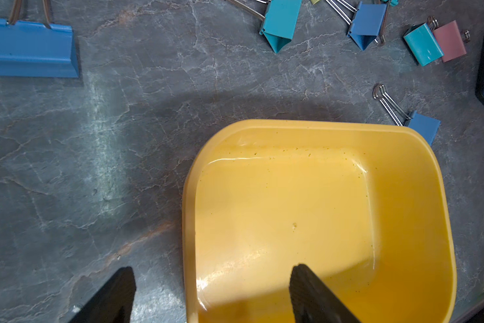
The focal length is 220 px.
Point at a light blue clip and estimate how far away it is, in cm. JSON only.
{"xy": [419, 37], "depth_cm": 30.3}
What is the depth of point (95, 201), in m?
0.165
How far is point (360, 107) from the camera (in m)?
0.274
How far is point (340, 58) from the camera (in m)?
0.270
